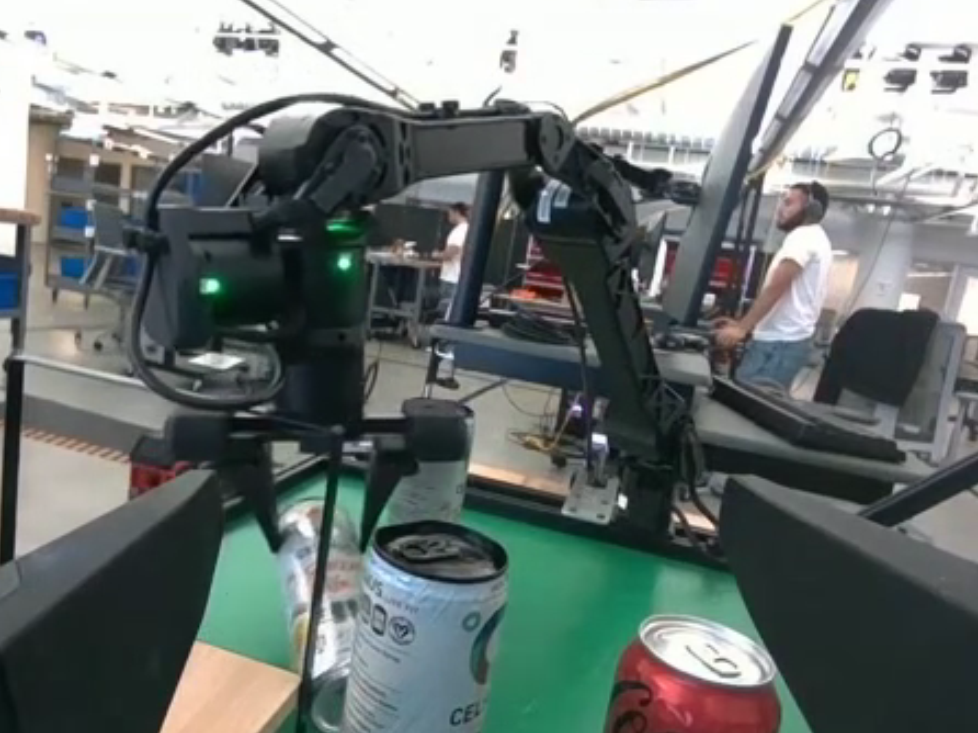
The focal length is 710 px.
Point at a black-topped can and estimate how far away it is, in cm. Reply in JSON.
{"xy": [435, 562], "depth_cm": 26.4}
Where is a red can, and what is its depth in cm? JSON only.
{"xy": [694, 701], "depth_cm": 26.5}
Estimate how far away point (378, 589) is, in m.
0.263
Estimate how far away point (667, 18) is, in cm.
422.3
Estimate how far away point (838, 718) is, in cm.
8.3
